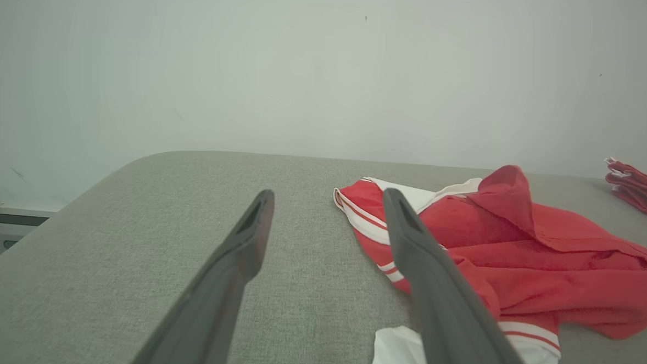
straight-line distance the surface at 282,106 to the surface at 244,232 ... 559 mm
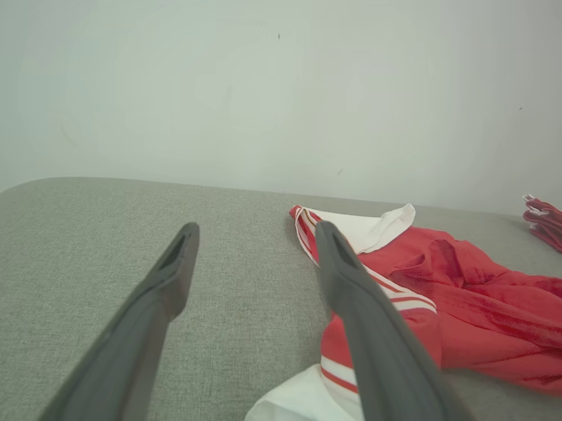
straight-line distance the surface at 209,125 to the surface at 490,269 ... 510 mm
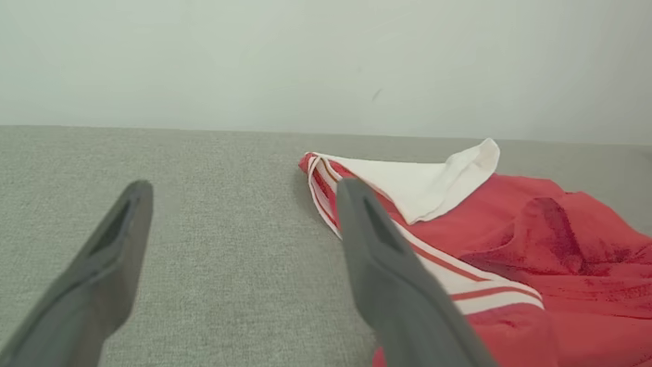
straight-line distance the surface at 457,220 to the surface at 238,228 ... 155 mm
